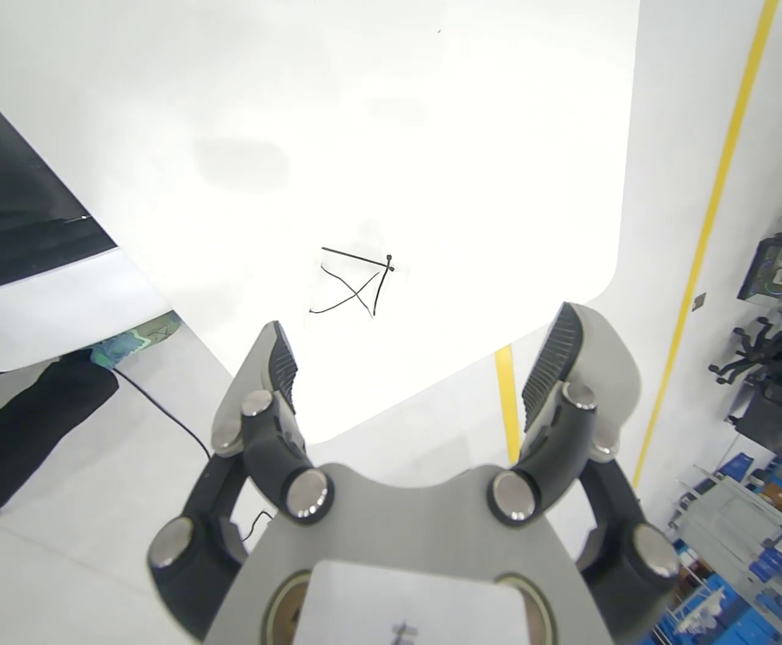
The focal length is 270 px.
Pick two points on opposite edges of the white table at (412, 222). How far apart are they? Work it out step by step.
True span ≈ 62.4 cm
Endpoints: (99, 222), (620, 222)
Span in the image = 620 − 99 = 521 px
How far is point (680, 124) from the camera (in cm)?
127.2
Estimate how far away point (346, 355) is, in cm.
35.3
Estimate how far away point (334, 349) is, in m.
0.344
